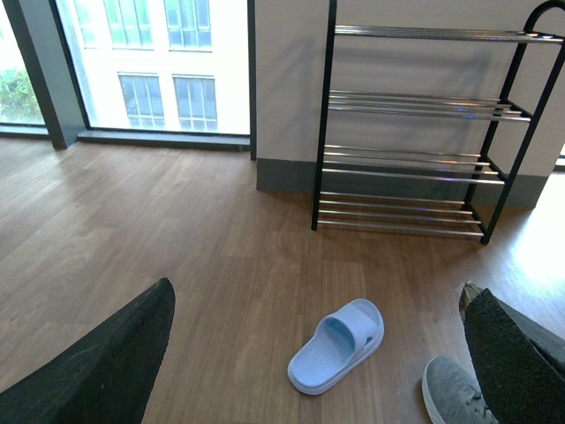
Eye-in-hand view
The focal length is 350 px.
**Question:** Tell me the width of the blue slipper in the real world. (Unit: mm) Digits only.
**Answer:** 97

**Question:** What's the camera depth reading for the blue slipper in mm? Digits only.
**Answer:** 649

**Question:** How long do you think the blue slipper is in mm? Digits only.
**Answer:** 221

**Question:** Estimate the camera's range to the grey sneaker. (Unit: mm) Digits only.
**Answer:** 560

